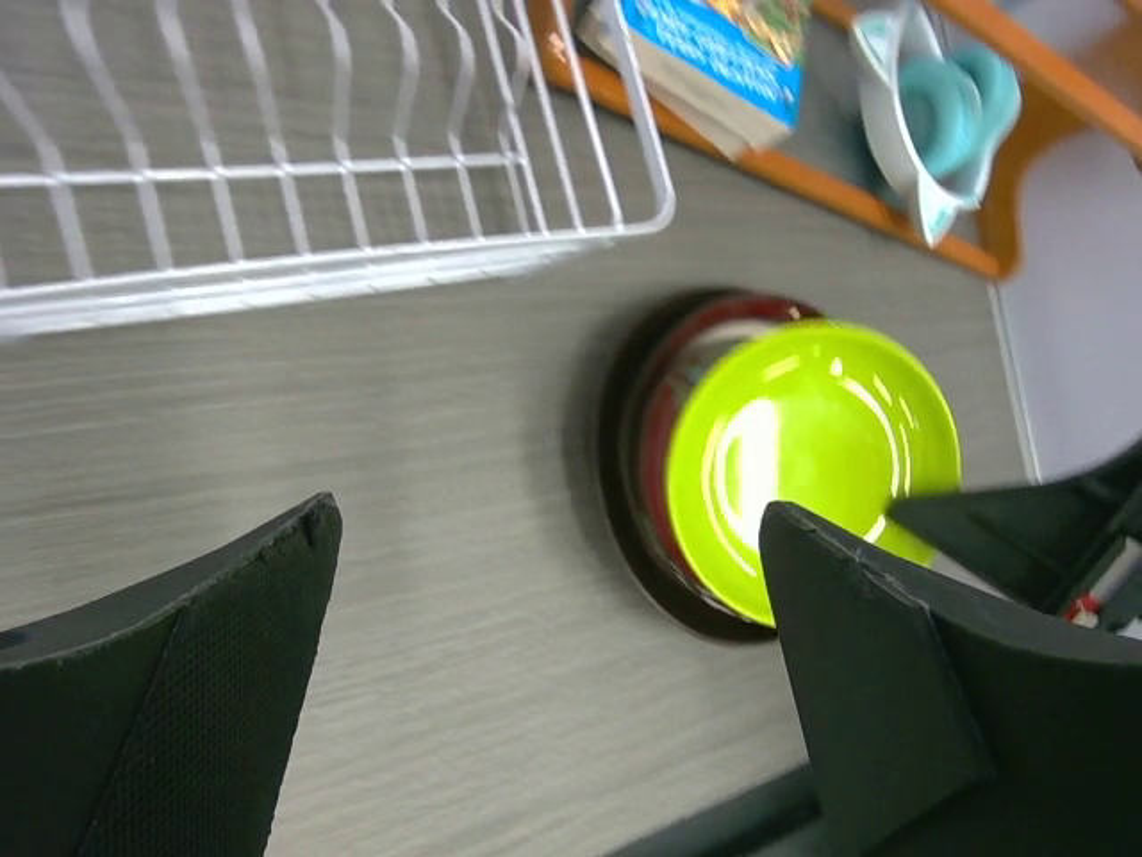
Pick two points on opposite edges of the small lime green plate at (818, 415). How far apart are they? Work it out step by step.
Actual size ≈ 14.9 cm
Opposite edges: (671, 519), (948, 407)
Size in the image = √((948 − 671)² + (519 − 407)²) = 299 px
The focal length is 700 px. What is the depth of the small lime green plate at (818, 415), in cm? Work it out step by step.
Distance = focal length × actual size ÷ size in the image = 700 × 14.9 ÷ 299 = 34.9 cm
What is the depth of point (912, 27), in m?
0.522
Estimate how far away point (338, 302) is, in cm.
35.6
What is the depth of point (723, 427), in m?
0.342
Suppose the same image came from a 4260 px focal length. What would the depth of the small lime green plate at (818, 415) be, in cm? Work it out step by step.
Distance = focal length × actual size ÷ size in the image = 4260 × 14.9 ÷ 299 = 212.3 cm
